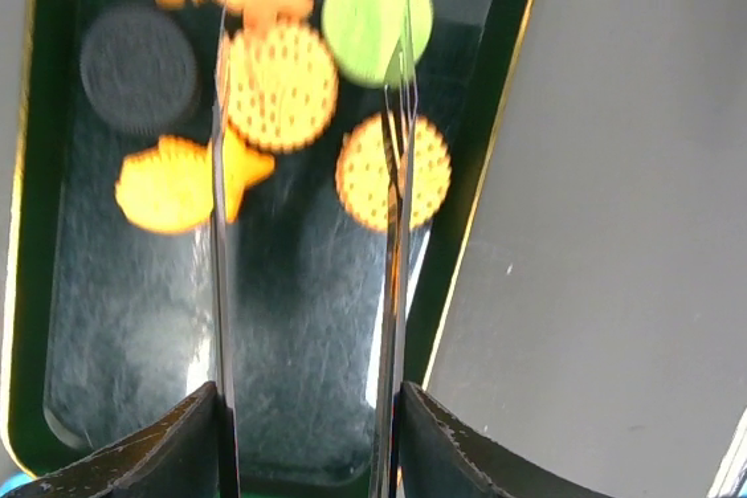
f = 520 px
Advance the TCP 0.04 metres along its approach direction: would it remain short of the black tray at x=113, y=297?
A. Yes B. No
A.
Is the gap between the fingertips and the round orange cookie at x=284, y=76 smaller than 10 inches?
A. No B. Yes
B.
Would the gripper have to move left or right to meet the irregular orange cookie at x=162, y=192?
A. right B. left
B.
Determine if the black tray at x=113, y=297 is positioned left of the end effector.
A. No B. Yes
B.
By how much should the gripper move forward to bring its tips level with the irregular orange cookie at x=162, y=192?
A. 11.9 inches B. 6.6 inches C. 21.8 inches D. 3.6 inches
D.
